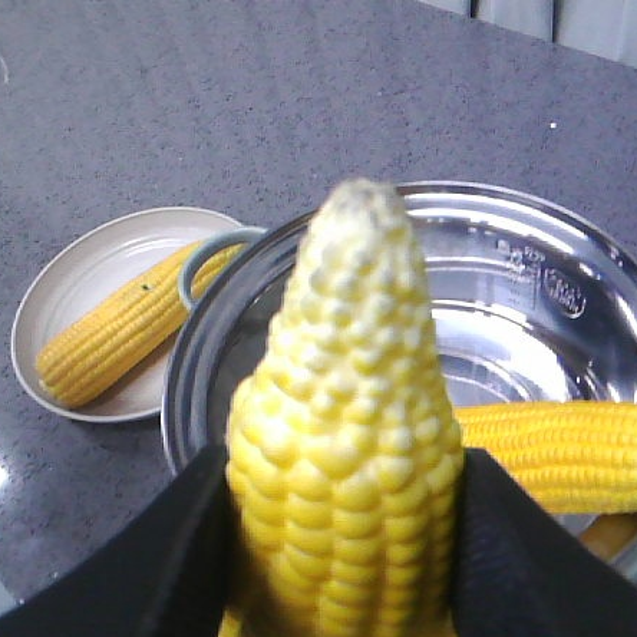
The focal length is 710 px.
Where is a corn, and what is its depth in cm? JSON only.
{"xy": [597, 458], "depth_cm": 25.4}
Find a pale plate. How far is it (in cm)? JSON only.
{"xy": [119, 250], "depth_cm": 58.1}
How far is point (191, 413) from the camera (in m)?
0.341
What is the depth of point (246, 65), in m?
0.747
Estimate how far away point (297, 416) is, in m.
0.103
